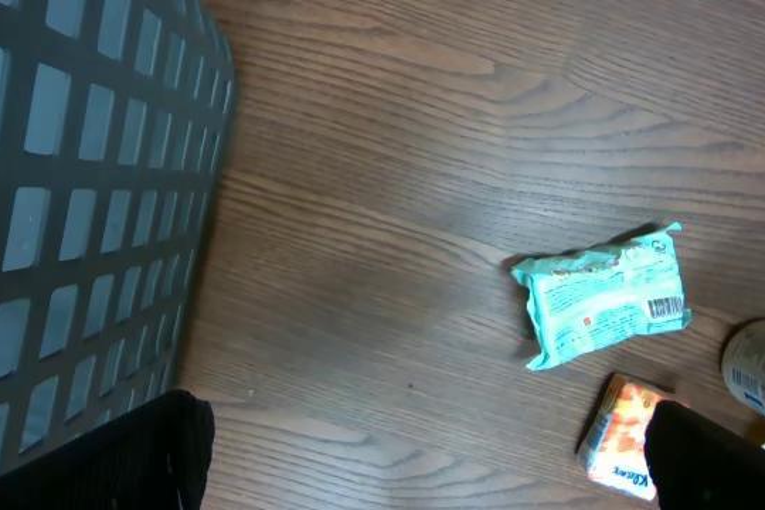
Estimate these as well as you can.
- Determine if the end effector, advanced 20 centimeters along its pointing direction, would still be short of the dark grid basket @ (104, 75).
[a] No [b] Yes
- [a]
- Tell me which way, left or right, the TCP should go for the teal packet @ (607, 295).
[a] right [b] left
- [a]
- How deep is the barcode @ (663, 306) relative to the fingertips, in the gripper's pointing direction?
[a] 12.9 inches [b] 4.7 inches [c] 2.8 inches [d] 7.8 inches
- [d]
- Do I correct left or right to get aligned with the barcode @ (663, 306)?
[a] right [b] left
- [a]
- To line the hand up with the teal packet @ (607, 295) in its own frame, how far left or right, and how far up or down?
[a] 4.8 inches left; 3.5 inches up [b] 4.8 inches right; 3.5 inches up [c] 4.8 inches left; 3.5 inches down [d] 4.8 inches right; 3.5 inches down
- [d]
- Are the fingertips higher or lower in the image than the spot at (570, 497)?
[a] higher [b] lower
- [a]
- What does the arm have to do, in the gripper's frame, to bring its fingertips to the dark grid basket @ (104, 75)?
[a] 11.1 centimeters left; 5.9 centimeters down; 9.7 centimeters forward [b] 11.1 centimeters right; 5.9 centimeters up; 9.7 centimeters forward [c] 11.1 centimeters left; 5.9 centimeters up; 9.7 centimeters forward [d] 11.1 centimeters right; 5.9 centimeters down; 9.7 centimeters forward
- [c]
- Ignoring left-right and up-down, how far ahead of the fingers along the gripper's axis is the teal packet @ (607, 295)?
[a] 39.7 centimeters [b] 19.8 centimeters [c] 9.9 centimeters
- [b]
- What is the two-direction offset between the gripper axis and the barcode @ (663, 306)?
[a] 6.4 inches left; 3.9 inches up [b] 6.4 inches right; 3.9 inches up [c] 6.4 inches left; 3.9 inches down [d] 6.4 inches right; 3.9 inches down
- [d]
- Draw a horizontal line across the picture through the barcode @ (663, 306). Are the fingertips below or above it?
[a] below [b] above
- [a]
